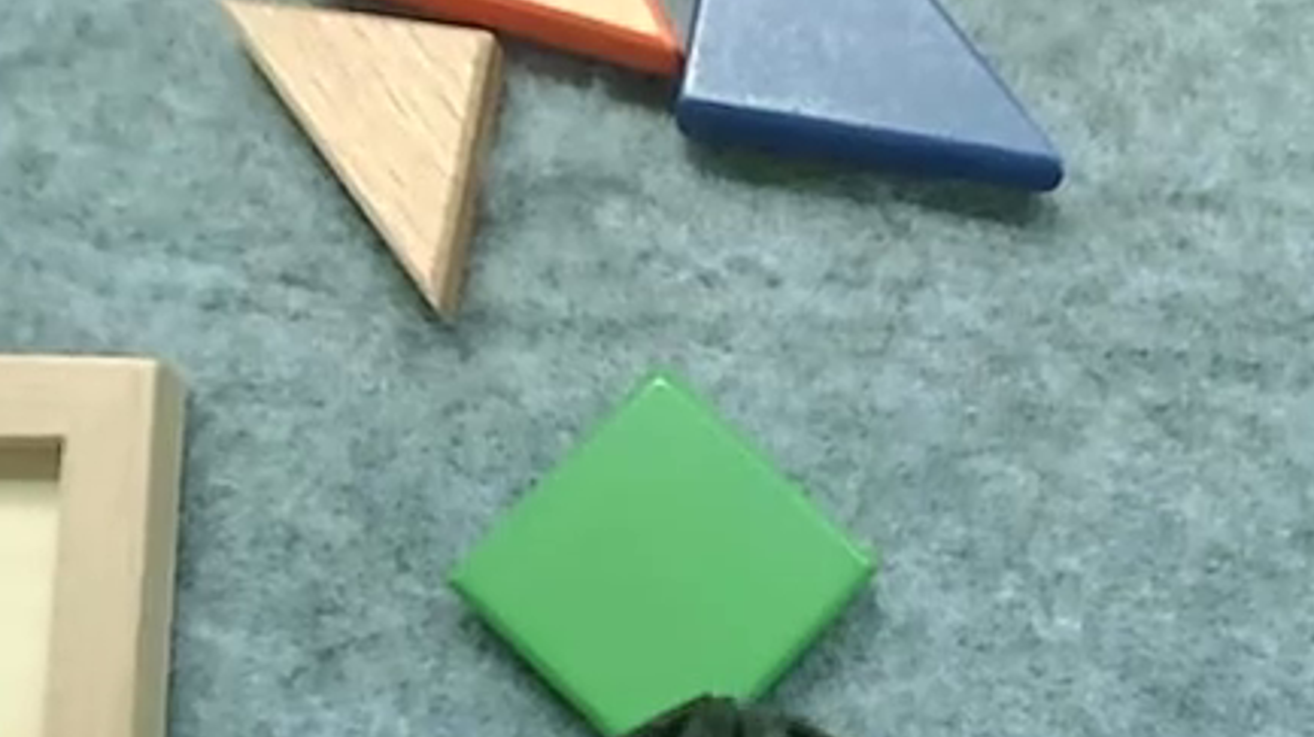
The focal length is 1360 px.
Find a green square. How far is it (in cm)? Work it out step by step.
Location: (663, 553)
Edges: (550, 686), (771, 466)
Size in pixels = sqrt((771 - 550)**2 + (686 - 466)**2) = 312 px
True size ~ 3.5 cm
Distance from the camera = focal length * true size / size in pixels = 1360 * 3.5 / 312 = 15.3 cm
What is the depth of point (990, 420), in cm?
17.2
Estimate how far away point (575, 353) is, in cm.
17.0
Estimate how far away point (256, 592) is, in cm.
16.4
